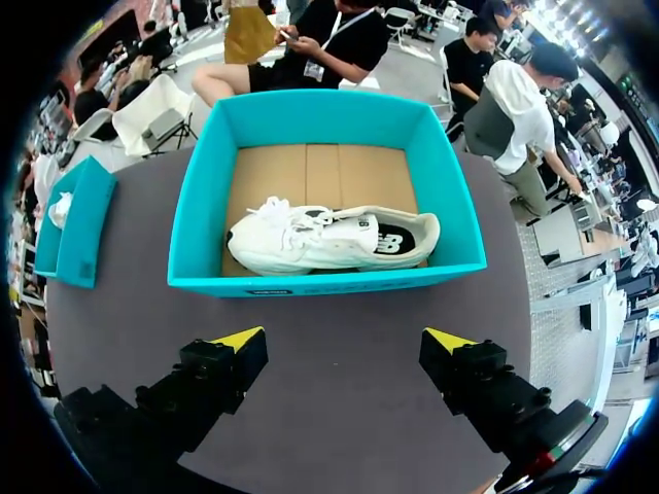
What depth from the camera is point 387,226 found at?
31.8cm

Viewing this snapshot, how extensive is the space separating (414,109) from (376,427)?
56.3 centimetres

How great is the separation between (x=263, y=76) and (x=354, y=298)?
0.97 metres

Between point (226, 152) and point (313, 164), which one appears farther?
point (313, 164)

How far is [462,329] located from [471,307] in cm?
4.8

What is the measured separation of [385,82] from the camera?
1.74 metres

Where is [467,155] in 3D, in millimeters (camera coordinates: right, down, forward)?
(336, -265, 479)

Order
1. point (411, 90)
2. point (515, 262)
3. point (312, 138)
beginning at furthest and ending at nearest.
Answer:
point (411, 90) → point (515, 262) → point (312, 138)

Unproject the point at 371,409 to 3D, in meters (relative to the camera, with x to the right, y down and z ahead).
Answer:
(0.044, 0.258, 0.289)

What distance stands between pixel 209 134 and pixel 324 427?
1.610 feet

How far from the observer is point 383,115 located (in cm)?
33.2

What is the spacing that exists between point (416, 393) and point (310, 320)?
0.23 m

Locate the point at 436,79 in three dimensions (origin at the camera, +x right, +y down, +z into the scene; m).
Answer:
(1.201, -2.280, 1.974)

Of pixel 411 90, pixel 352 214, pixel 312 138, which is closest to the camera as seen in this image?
pixel 352 214

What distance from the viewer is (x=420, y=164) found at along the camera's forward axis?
36.8 centimetres

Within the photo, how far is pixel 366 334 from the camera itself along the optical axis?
1.061ft

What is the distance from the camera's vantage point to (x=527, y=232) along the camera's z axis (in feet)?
4.81

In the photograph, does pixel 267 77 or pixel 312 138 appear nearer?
pixel 312 138

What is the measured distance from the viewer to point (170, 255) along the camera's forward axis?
179mm

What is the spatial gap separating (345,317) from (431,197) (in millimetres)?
247

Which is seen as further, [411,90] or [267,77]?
[411,90]

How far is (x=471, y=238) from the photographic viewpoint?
254 mm

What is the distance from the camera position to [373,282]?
22.9cm
